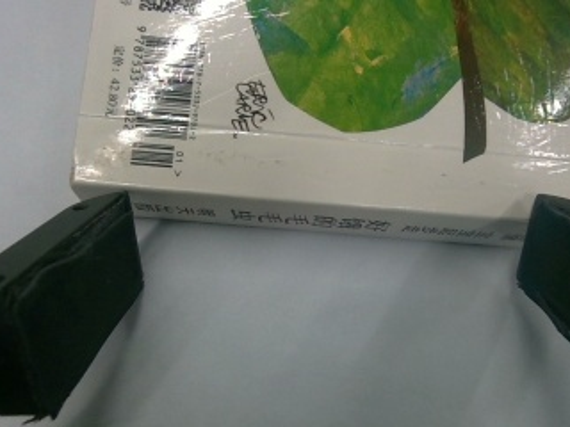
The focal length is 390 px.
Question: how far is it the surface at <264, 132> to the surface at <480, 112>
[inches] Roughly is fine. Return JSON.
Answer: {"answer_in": 2}

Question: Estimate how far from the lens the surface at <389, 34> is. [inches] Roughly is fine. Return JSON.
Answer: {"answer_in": 3}

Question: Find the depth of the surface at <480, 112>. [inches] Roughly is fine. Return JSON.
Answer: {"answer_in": 3}

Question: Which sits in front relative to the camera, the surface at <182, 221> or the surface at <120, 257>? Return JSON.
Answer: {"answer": "surface at <120, 257>"}

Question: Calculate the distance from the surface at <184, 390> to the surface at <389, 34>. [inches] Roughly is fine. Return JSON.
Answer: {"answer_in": 4}

